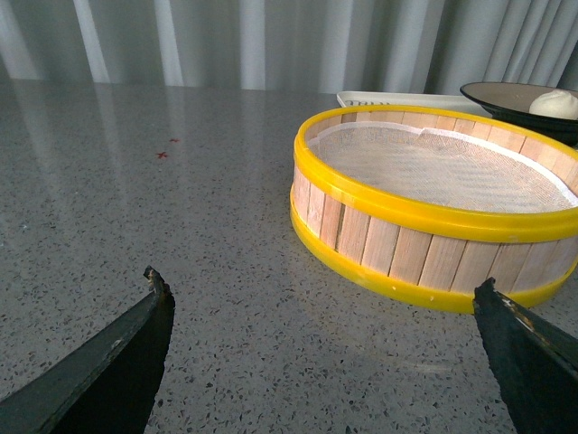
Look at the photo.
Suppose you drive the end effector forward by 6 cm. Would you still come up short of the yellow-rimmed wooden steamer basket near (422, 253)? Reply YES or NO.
YES.
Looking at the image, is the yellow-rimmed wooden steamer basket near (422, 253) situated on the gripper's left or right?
That's right.
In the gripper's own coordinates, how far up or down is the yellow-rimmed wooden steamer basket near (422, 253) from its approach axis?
It's 4.9 cm down in the gripper's frame.
